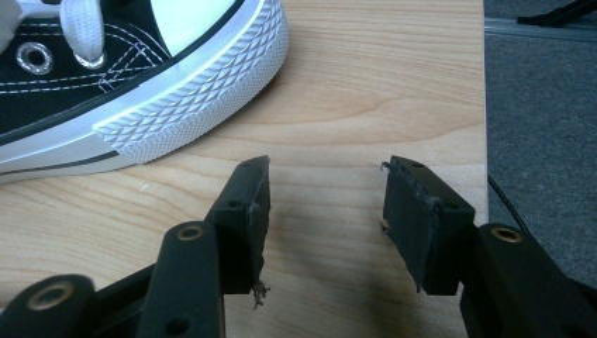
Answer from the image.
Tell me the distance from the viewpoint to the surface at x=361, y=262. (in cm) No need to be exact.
10

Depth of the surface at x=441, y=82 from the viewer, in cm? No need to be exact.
14

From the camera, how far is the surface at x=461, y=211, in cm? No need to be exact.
7

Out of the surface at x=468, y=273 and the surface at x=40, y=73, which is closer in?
surface at x=468, y=273

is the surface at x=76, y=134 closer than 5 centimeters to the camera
no

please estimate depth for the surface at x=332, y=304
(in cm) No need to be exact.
10

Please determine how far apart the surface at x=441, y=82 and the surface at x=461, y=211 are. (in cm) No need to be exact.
9

